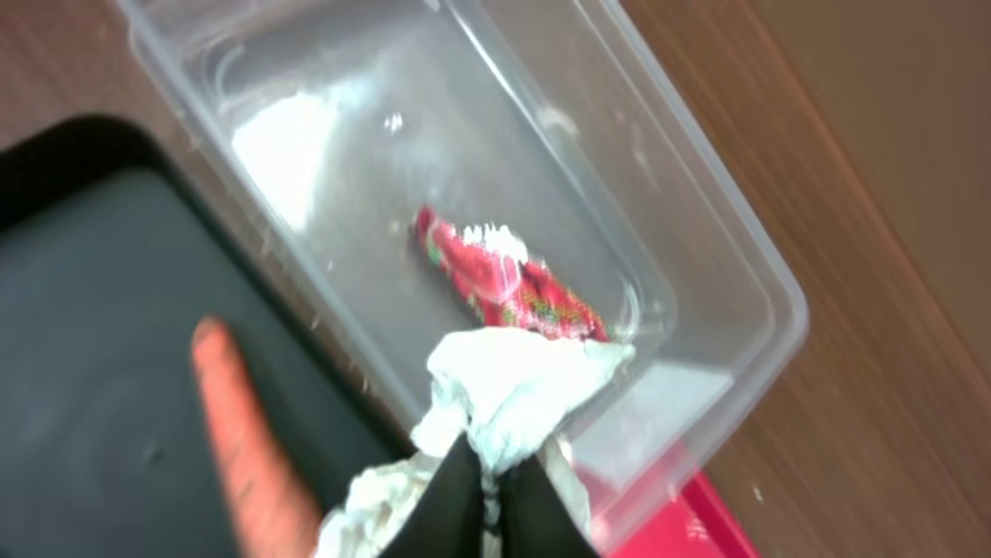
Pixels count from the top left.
Query: If the aim is to nudge the red snack wrapper located at [511, 287] so it ends up further from the carrot located at [240, 427], should the gripper contact the red snack wrapper located at [511, 287] on its left or right side from the camera's perspective?
Result: left
Query: To push the carrot located at [240, 427] off the nearer of the photo's left and right edges, which side of it do I poke, right or left?
Result: right
